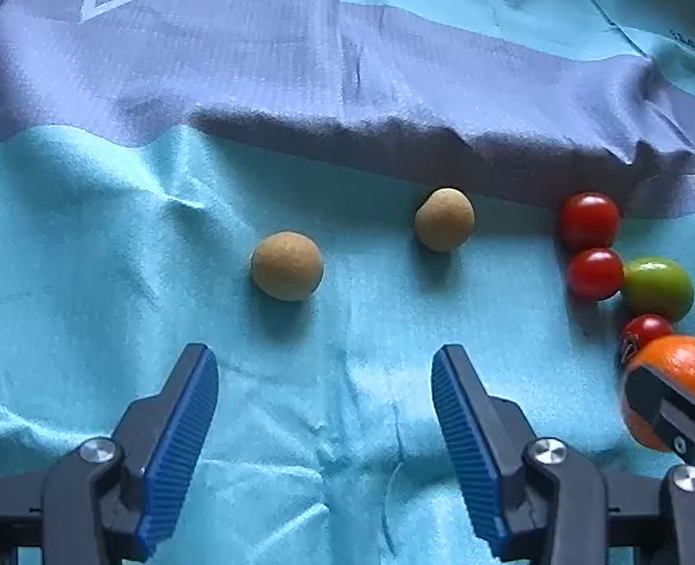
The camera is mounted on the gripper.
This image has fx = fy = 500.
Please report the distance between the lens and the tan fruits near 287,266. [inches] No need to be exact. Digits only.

7

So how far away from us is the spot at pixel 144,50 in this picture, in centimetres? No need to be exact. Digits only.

23

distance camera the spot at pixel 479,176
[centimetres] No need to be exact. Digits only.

22

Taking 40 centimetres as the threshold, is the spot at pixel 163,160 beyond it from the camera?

no

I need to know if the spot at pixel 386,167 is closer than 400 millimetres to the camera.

yes

